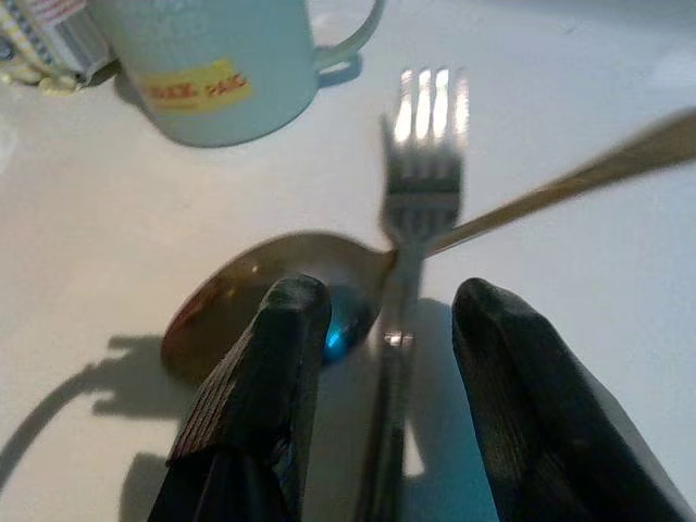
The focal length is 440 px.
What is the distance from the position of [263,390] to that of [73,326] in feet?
0.376

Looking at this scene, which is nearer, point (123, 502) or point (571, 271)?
point (123, 502)

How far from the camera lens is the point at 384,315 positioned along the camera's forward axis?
13.0 cm

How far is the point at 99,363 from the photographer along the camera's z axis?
13.7 centimetres

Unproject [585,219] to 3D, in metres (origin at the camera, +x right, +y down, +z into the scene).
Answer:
(0.078, -0.014, 0.146)

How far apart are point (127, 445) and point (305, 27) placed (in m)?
0.156

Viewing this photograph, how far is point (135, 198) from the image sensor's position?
181 millimetres

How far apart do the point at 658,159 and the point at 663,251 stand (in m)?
0.041

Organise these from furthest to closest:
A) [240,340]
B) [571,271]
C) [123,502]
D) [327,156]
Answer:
1. [327,156]
2. [571,271]
3. [123,502]
4. [240,340]

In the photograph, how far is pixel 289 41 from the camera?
165 millimetres

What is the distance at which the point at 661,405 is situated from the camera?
0.111 m

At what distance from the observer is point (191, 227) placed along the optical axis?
0.165 metres

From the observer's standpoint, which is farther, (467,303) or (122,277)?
(122,277)

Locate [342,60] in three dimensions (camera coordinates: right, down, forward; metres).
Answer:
(-0.004, -0.086, 0.191)

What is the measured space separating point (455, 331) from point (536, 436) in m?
0.040

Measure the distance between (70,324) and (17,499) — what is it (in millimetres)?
52

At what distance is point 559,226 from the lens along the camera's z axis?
0.145 m

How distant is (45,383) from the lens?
135 mm

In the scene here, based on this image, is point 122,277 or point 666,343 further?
point 122,277

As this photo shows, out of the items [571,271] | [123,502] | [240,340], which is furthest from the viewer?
[571,271]

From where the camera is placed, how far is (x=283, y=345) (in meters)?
0.071

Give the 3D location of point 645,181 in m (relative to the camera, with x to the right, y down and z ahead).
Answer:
(0.102, -0.027, 0.152)

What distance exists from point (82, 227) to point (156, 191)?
3.1cm
